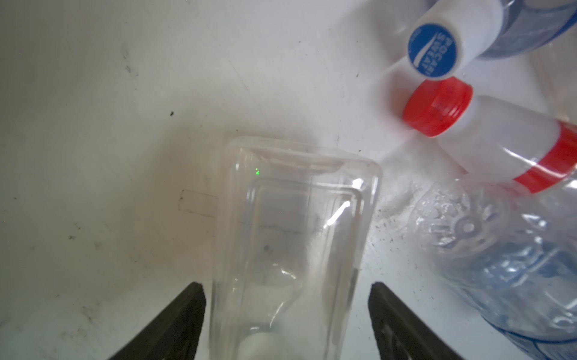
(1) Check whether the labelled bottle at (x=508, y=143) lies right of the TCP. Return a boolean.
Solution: True
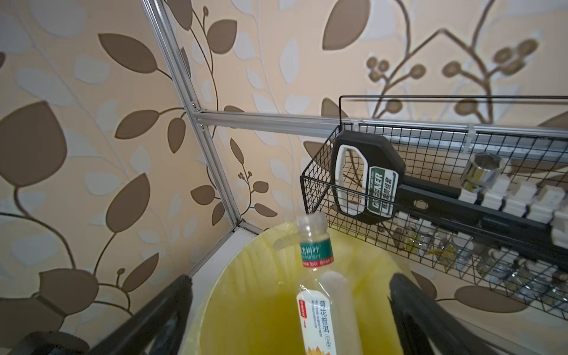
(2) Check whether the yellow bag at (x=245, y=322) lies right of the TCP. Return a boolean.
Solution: False
